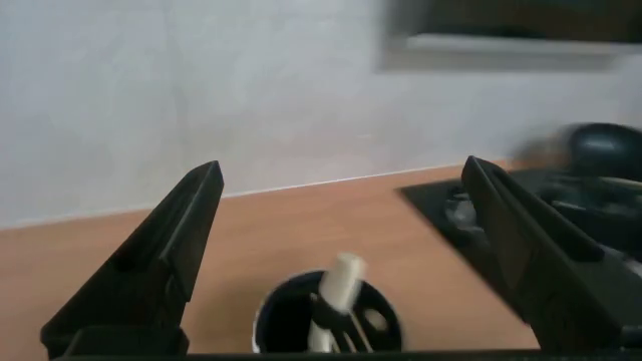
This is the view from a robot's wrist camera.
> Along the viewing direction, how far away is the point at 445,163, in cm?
105.8 centimetres
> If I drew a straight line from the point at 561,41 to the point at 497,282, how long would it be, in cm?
63.3 centimetres
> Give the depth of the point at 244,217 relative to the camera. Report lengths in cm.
72.3 centimetres
